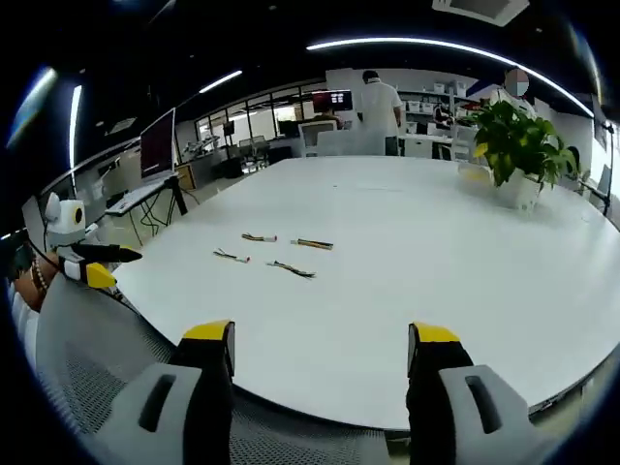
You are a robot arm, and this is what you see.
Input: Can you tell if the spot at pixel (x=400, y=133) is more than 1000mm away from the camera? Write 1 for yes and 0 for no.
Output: 1
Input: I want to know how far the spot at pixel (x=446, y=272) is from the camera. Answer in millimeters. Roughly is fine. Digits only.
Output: 264
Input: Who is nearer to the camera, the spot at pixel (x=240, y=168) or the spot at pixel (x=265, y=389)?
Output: spot at pixel (x=265, y=389)
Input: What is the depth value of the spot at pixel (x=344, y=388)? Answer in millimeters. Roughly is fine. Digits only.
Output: 154
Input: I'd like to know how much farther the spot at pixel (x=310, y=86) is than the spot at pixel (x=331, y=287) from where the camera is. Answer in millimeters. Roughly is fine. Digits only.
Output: 4040
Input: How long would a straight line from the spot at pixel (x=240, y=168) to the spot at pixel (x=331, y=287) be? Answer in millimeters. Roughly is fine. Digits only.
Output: 4581
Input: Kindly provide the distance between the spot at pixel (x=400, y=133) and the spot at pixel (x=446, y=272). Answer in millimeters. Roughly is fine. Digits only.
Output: 2952
